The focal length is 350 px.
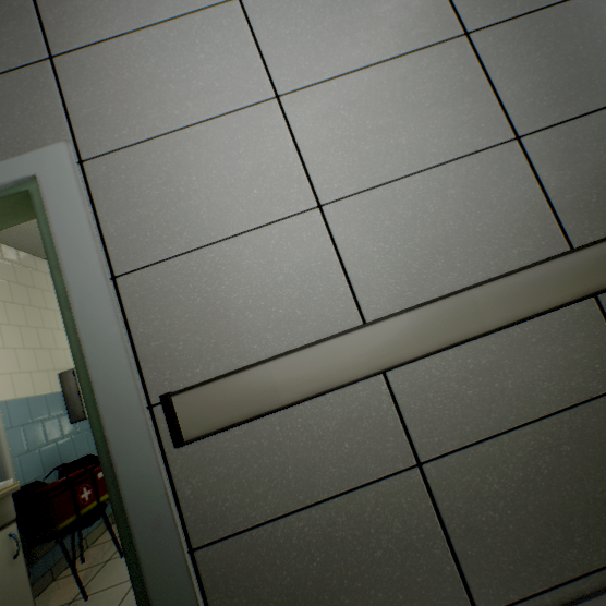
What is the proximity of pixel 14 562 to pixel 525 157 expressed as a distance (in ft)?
11.2

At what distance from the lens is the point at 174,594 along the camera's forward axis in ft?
3.59

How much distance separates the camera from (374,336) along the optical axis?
1.22 meters

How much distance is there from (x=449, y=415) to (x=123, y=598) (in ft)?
8.22

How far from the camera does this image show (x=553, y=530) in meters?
1.19

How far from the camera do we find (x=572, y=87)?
56.2 inches

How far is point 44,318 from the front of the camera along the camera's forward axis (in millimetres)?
3910

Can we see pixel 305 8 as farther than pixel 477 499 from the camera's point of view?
Yes

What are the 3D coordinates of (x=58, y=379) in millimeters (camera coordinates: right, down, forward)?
(-2766, 866, 3802)

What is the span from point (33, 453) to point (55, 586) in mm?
1100

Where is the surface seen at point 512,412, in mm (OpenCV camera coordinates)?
(720, 378, 1243)

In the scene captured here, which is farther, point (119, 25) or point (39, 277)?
point (39, 277)

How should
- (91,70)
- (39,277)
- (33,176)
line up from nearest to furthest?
(33,176)
(91,70)
(39,277)

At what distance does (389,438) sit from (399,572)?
0.42 m

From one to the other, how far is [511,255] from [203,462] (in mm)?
1330

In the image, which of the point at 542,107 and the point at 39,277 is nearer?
the point at 542,107

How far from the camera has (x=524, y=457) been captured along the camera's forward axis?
4.01 ft

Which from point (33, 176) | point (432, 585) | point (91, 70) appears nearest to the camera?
point (432, 585)

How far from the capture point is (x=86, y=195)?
4.27ft

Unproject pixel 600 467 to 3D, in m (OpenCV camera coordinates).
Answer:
(1.00, 0.55, 1.23)

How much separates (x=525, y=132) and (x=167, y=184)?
4.60 feet

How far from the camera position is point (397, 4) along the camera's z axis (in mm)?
1457

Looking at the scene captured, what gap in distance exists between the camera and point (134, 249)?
4.19ft
